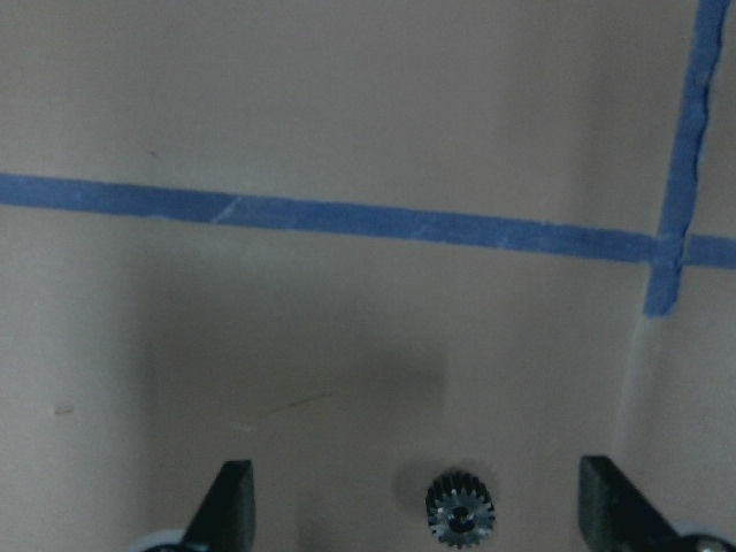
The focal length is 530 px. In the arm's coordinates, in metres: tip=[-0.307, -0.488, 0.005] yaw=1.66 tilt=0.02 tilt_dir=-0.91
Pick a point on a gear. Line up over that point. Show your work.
Gear: pixel (461, 514)
Going straight down, the gripper lands at: (409, 441)
Error right in the image ≈ 0.016 m
Error up in the image ≈ -0.023 m
Image right, in the arm's axes = (cos(yaw), sin(yaw)) = (cos(1.66), sin(1.66)) = (-0.089, 0.996)
Image up, in the arm's axes = (-sin(yaw), cos(yaw)) = (-0.996, -0.089)
Move = error right * image right + error up * image up = 0.016 * (-0.089, 0.996) + (-0.023) * (-0.996, -0.089) = (0.021, 0.018) m
Target = tip + move = (-0.307, -0.488) + (0.021, 0.018) = (-0.286, -0.470) m
Length of the move = sqrt(0.021^2 + 0.018^2) = 0.028 m
Lined up before the move (within 0.02 m)? 0.028 >= 0.02, so no
